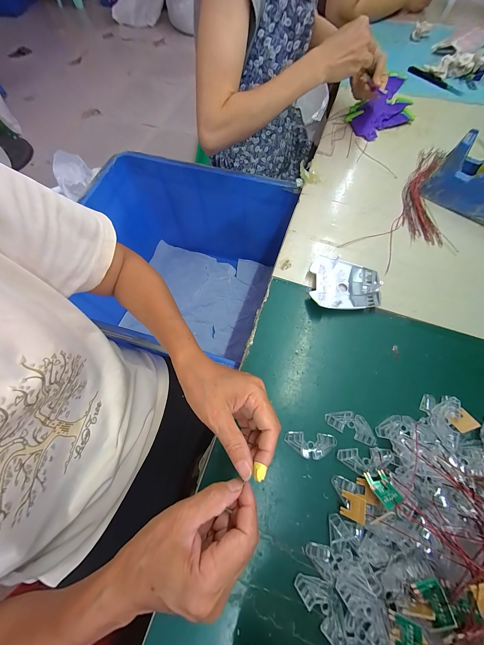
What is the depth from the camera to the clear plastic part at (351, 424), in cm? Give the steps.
Edges: (325, 415), (376, 441)
Real size across the line of sight ≈ 7.7 cm
Size in pixels = sqrt((376 - 325)^2 + (441 - 415)^2) = 57 px
Focal length ≈ 230 px
Depth = focal length * real size / size in pixels = 230 * 7.7 / 57 = 31.1 cm
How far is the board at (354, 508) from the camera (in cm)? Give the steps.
Edges: (359, 494), (359, 525)
Real size across the line of sight ≈ 3.6 cm
Size in pixels = 525 - 494 = 31 px
Depth = focal length * real size / size in pixels = 230 * 3.6 / 31 = 26.7 cm
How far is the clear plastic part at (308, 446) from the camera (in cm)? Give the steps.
Edges: (284, 440), (336, 444)
Real size across the line of sight ≈ 6.9 cm
Size in pixels = sqrt((336 - 284)^2 + (444 - 440)^2) = 52 px
Depth = focal length * real size / size in pixels = 230 * 6.9 / 52 = 30.5 cm
